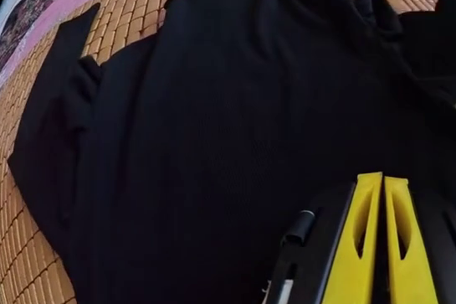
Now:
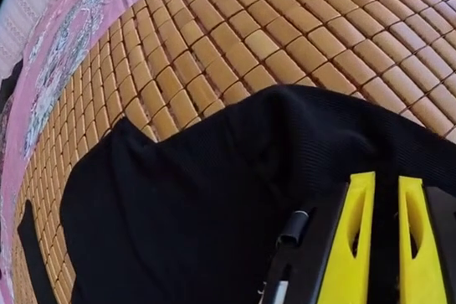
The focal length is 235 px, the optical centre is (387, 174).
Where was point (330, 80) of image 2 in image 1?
hidden
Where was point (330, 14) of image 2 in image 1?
out of view
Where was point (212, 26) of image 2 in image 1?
out of view
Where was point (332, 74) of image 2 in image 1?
hidden
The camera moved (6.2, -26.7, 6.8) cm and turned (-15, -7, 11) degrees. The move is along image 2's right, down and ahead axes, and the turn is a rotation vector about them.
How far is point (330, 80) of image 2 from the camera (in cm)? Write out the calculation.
In image 1: hidden, so can't triangulate
Estimated depth ≈ 20.3 cm
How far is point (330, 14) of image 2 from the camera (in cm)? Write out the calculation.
In image 1: out of view, so can't triangulate
Estimated depth ≈ 21.7 cm
